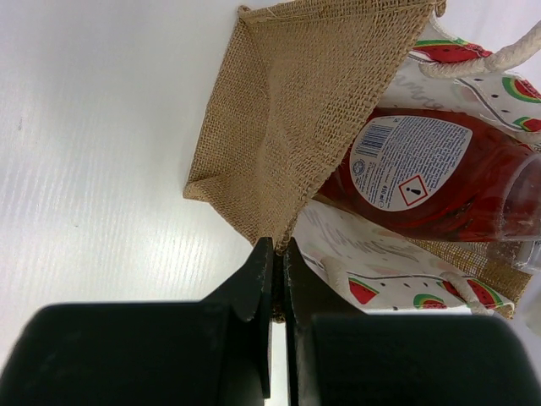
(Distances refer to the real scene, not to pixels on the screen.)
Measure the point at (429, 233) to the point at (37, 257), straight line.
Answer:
Somewhere around 253 millimeters.
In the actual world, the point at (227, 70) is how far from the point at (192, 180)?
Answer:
approx 81 millimeters
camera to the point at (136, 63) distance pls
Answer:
Around 201 millimeters.
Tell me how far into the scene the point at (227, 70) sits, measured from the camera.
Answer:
Its depth is about 228 millimeters.
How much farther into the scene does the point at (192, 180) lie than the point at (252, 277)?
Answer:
The gap is 142 millimeters.
